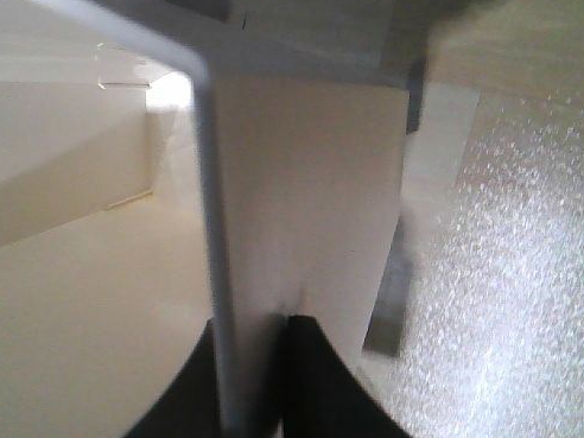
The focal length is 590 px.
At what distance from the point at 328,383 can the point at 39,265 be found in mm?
368

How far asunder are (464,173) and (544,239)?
121mm

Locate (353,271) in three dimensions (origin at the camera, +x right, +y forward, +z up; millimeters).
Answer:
(22, 212, -19)

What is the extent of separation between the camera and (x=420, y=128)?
773 mm

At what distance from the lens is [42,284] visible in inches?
15.17

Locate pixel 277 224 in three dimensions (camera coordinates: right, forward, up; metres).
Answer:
(-0.002, 0.102, -0.001)

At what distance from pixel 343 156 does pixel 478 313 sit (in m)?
0.655

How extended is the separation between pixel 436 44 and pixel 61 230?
531mm

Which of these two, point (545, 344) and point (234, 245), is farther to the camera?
point (545, 344)

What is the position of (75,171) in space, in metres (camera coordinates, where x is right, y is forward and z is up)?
(-0.170, 0.454, 0.037)

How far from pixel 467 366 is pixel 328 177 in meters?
0.685

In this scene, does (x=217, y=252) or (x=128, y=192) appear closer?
(x=217, y=252)

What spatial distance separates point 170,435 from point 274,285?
38 millimetres

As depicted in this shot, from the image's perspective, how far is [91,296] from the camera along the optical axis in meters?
0.380

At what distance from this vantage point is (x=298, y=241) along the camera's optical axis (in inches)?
4.72

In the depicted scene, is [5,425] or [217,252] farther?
[5,425]

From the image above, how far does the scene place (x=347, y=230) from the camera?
0.181 m

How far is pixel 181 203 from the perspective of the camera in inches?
20.13

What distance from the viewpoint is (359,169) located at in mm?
184

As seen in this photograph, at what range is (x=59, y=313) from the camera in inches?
13.90

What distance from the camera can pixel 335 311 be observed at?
0.180 m

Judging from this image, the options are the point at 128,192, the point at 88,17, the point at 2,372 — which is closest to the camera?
the point at 88,17

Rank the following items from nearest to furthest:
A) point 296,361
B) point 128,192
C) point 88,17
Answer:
point 88,17, point 296,361, point 128,192
